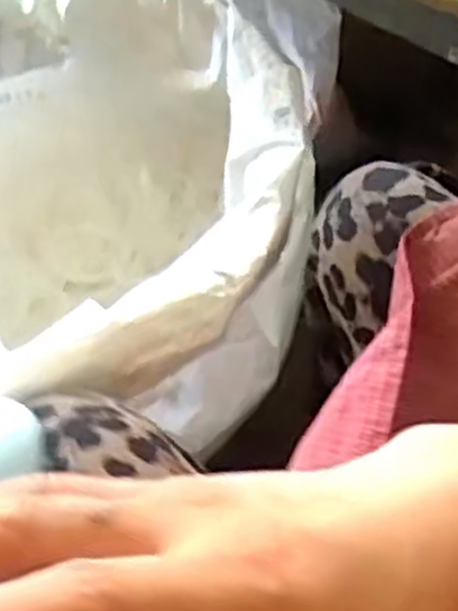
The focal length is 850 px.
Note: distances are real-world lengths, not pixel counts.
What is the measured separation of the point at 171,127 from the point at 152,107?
0.023 meters

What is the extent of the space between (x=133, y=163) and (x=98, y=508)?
51.1cm

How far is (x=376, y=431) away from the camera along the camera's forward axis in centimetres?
42.9

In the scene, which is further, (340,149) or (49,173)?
(340,149)

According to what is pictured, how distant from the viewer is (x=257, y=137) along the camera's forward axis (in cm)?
61.0

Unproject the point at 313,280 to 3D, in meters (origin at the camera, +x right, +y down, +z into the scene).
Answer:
(0.055, -0.016, 0.553)

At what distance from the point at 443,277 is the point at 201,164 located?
27.4 centimetres

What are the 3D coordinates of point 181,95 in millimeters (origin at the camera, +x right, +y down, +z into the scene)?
(-39, -170, 676)

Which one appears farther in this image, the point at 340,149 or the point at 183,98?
the point at 340,149

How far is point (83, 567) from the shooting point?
0.616ft

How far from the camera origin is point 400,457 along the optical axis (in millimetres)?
282

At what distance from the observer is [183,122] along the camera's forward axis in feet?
2.259

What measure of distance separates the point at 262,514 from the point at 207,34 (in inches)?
20.18

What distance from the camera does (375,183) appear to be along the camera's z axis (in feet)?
1.722

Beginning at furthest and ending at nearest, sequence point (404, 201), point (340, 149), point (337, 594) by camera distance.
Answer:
point (340, 149)
point (404, 201)
point (337, 594)

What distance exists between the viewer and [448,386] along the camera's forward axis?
1.564 ft

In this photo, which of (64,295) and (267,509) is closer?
(267,509)

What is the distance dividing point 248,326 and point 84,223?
188 mm

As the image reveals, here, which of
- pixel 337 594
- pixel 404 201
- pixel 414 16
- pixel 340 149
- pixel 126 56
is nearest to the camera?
pixel 337 594

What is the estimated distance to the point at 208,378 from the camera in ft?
1.945

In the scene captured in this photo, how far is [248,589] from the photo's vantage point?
0.204m

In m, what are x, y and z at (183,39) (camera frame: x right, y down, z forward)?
(-0.036, -0.213, 0.665)

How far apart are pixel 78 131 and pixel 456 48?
0.999 feet
